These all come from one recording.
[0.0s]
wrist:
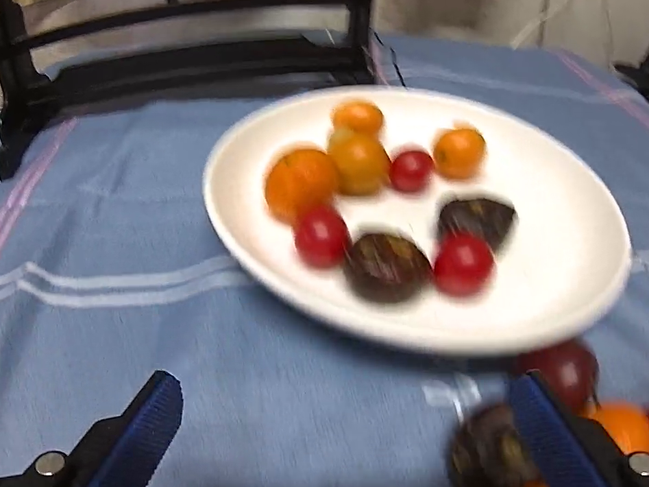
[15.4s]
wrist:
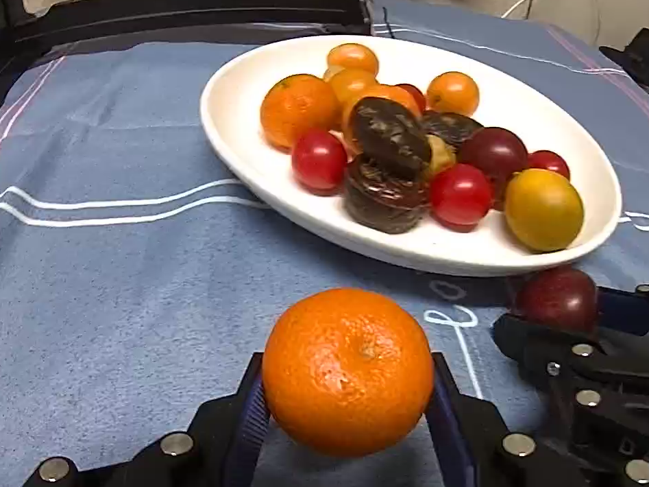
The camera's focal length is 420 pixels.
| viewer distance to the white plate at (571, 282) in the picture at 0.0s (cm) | 21.0 |
